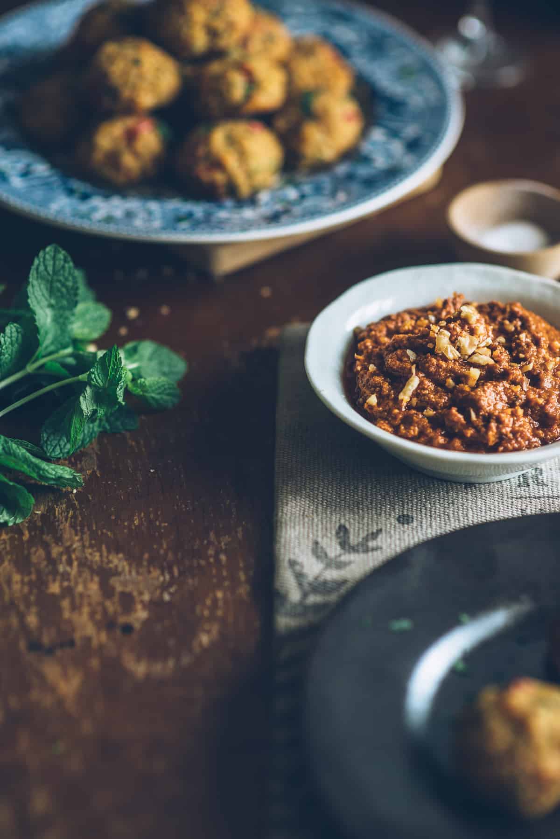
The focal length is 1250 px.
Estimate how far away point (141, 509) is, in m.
0.45
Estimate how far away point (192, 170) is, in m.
0.54
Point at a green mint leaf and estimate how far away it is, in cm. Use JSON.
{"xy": [53, 298], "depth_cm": 46.0}
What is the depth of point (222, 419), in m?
0.48
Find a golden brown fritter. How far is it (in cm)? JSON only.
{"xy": [231, 158], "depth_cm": 53.8}
